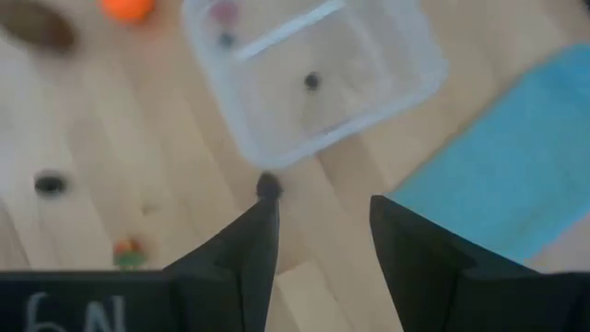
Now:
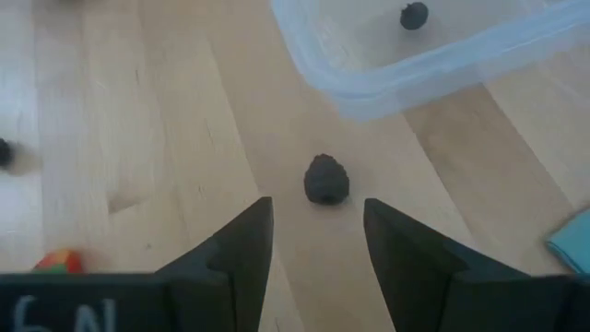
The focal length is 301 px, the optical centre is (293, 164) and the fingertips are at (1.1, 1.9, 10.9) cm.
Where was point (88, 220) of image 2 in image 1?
[131, 220]
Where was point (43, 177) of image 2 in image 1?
[91, 196]
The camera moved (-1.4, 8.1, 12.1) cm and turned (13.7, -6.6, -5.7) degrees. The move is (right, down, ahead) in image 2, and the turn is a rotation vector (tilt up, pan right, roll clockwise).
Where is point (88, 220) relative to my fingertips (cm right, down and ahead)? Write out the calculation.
In image 1: (131, 220)
Lens distortion: small
Without the rotation = (131, 220) rotated by (-13.7, 6.6, 5.7) degrees = (156, 278)
Parallax in x = 156 - 88 = 68 px
Pixels from centre = 156 - 293 = -137 px
Depth = (focal length * move right - pixels from centre * move ahead) / parallax = (301 * (-1.4) - (-137) * 12.1) / 68 = (-421.4 - (-1657.7)) / 68 = 1236.3 / 68 = 18.2 cm
Right of the camera = (x - centre x) * depth / focal length = (88 - 293) * 18.2 / 301 = -12.4 cm
Down from the camera = (y - centre y) * depth / focal length = (220 - 164) * 18.2 / 301 = 3.4 cm
Offset = (right, down, depth) - fingertips = (-12.4, 3.4, 18.2) - (1.1, 1.9, 10.9) = (-13.5, 1.5, 7.3) cm
Between the fingers? no
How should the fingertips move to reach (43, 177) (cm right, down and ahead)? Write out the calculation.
In image 1: (91, 196)
Lens distortion: small
Without the rotation = (91, 196) rotated by (-13.7, 6.6, 5.7) degrees = (125, 249)
Parallax in x = 125 - 43 = 82 px
Pixels from centre = 125 - 293 = -168 px
Depth = (focal length * move right - pixels from centre * move ahead) / parallax = (301 * (-1.4) - (-168) * 12.1) / 82 = (-421.4 - (-2032.8)) / 82 = 1611.4 / 82 = 19.7 cm
Right of the camera ~ -16.6 cm
Down from the camera ~ 0.8 cm
Offset = (right, down, depth) - fingertips = (-16.6, 0.8, 19.7) - (1.1, 1.9, 10.9) = (-17.7, -1.1, 8.8) cm
Between the fingers? no
